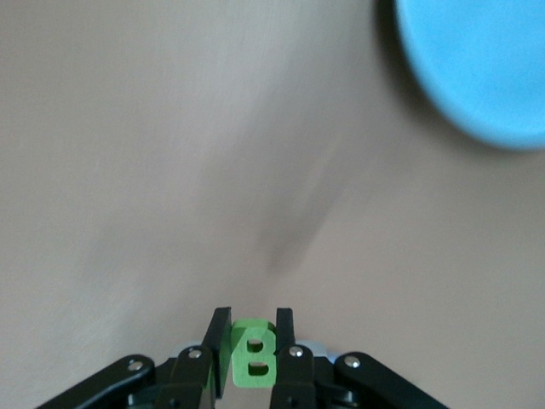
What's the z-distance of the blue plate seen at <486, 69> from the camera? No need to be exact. 23 cm
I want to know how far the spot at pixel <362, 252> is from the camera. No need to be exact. 24 cm
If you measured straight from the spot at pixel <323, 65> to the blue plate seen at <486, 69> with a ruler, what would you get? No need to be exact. 12 cm
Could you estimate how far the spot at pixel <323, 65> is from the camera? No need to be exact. 22 cm
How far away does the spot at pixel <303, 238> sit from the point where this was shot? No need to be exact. 23 cm
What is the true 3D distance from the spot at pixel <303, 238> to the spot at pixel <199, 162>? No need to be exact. 9 cm
